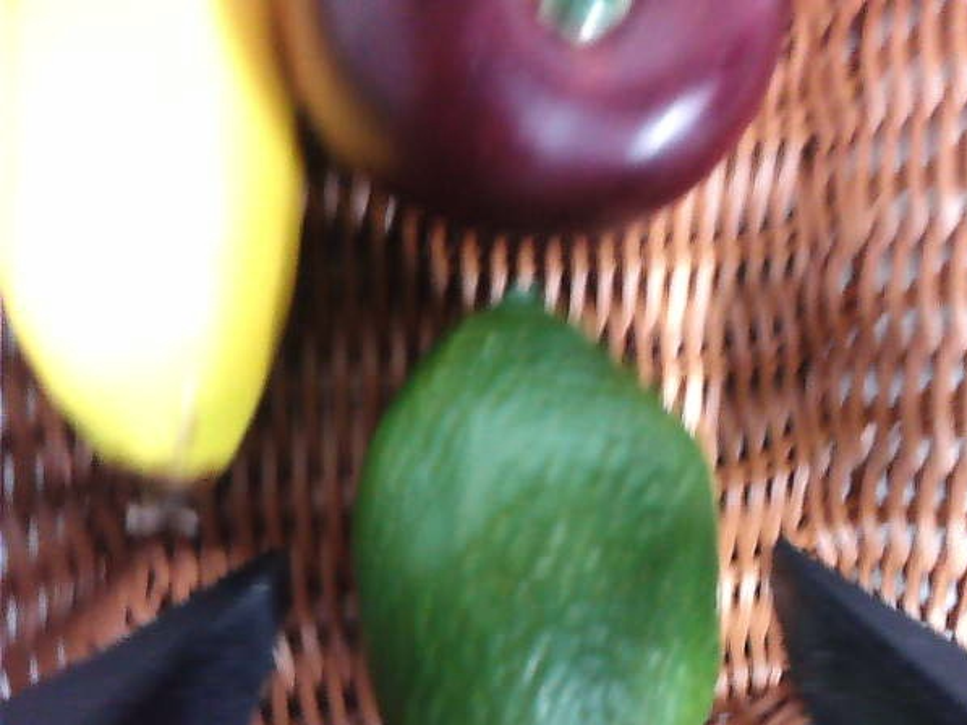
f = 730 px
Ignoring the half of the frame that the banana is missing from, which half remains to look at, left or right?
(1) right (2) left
2

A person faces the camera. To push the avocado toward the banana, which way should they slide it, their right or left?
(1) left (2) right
2

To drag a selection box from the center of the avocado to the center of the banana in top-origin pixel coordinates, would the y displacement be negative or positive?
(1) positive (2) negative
2

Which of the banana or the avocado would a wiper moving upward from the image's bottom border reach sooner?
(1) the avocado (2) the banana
1

